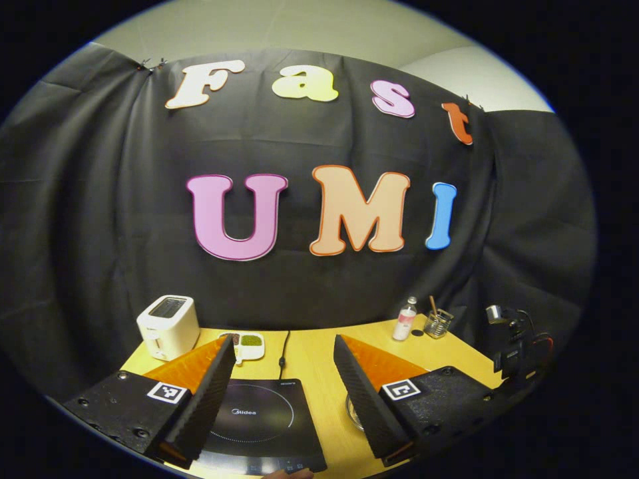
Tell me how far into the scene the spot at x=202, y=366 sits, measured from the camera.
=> 0.082 m.
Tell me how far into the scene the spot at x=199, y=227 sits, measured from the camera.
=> 0.565 m.
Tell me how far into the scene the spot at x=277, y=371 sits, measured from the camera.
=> 0.459 m.
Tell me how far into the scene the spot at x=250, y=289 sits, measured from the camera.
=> 0.630 m.
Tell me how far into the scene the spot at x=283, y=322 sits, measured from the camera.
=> 0.674 m.
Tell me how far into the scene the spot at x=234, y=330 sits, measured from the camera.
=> 0.632 m.
